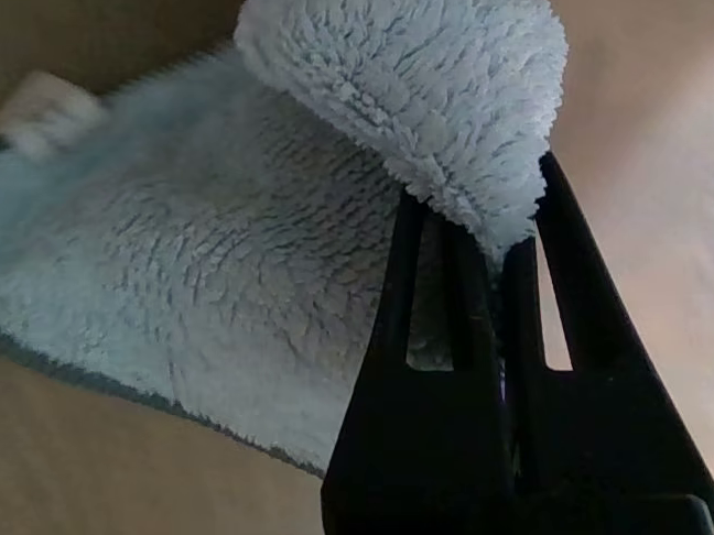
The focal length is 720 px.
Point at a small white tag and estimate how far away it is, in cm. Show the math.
Pixel: (49, 115)
Edge pixels: (21, 151), (75, 86)
Span in pixels = √((75 − 21)² + (151 − 86)²) = 85 px
Real span ≈ 2.2 cm
Depth = focal length × real span ÷ span in pixels = 720 × 2.2 ÷ 85 = 18.6 cm
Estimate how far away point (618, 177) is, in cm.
36.3
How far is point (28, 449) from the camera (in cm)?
22.5
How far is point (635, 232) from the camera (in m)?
0.39
